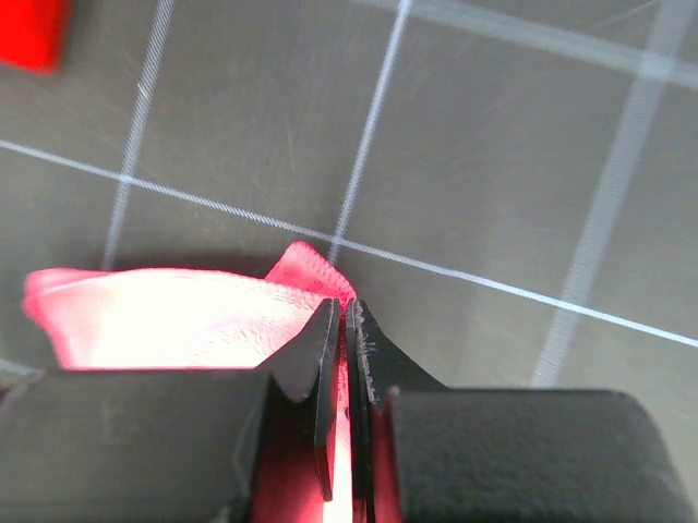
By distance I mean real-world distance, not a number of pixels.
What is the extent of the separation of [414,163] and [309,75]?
0.199 ft

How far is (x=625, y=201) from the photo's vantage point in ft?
0.601

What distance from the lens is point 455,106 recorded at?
0.604 ft

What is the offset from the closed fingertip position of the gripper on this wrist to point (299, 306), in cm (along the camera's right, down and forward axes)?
(-1.8, 0.1, 2.6)

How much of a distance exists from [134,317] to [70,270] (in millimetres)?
50

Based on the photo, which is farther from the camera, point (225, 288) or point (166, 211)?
point (166, 211)

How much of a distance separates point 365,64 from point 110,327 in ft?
0.529

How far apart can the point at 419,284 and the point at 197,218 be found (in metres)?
0.106

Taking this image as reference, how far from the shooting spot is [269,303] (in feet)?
0.578

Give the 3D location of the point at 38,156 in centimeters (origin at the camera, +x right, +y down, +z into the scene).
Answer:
(-14.8, -5.0, 20.0)

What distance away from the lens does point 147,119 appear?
19.4 cm

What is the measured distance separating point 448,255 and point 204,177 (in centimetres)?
11.7

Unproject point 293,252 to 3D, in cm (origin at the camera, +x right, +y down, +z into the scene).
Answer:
(-2.5, -0.4, 19.0)

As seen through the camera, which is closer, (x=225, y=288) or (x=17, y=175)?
(x=225, y=288)

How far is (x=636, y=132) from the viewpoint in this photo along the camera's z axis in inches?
7.09

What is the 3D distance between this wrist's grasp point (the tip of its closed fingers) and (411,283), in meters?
0.054

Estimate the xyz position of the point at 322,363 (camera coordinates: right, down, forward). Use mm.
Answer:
(-6, 22, 92)

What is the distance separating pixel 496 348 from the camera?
194mm

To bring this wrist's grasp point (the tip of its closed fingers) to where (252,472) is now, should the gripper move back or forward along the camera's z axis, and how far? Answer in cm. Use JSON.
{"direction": "back", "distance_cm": 11.0}

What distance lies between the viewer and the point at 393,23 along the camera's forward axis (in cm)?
18.2

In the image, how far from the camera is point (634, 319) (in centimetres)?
18.8

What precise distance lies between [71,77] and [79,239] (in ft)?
0.244

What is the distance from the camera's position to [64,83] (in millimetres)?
195

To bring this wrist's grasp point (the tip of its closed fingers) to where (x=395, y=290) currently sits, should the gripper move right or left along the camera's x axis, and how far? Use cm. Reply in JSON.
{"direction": "right", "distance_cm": 2.3}
